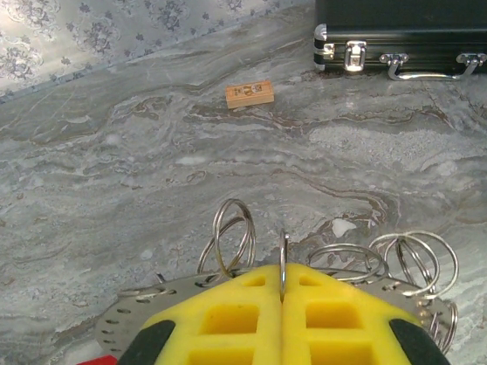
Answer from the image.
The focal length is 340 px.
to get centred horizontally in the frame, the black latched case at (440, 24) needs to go left.
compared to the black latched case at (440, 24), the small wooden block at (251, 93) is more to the left in this shot.
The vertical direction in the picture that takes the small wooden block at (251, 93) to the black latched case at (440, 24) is up.
